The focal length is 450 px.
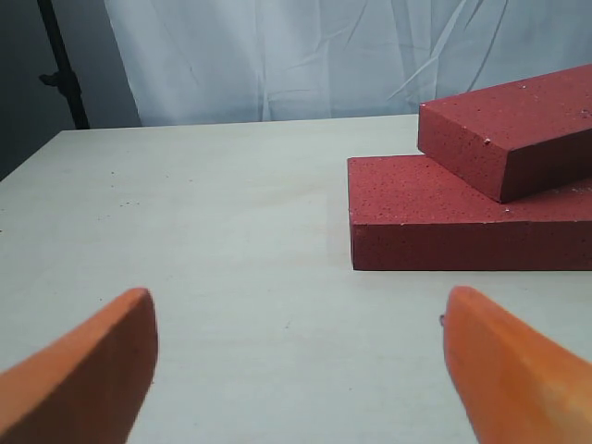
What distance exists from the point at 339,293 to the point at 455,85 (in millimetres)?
504

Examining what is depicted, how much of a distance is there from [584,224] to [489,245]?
0.227 ft

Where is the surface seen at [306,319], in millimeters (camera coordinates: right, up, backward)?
(10, -94, -363)

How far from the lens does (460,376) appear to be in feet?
0.362

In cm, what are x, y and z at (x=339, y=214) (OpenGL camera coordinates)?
(4.8, -1.4, -48.6)

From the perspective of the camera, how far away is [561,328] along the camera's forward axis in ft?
1.094

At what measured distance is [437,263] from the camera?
391 millimetres

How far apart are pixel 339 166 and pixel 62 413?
523mm

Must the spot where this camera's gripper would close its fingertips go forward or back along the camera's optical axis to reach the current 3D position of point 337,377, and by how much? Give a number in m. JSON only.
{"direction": "forward", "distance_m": 0.196}

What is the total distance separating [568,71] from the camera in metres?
0.498

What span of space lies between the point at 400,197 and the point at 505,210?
0.083 meters

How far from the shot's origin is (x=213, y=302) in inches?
15.31

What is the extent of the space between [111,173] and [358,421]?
0.467 meters

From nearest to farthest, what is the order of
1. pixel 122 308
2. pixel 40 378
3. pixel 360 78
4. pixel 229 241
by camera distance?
pixel 40 378 < pixel 122 308 < pixel 229 241 < pixel 360 78

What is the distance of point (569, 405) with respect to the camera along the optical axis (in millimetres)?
69

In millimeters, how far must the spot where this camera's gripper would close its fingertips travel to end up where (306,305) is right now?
262

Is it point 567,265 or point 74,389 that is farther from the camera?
point 567,265

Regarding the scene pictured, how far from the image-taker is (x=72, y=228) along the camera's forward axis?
0.503 metres

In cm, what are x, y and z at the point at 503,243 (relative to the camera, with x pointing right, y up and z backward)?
(17.0, -3.4, -37.2)

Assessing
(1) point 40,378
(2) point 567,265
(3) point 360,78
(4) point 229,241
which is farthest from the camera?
(3) point 360,78

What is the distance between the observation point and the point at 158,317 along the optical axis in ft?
1.252

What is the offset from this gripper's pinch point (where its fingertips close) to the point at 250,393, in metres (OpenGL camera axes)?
(-0.032, -0.099, -0.193)

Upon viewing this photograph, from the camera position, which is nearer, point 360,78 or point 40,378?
point 40,378

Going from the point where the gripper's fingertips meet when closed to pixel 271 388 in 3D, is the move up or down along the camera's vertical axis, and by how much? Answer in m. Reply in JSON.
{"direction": "down", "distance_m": 0.097}

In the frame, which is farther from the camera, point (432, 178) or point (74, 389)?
point (432, 178)

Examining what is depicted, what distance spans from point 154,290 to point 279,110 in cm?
45.3

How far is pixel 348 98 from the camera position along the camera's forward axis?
2.496 ft
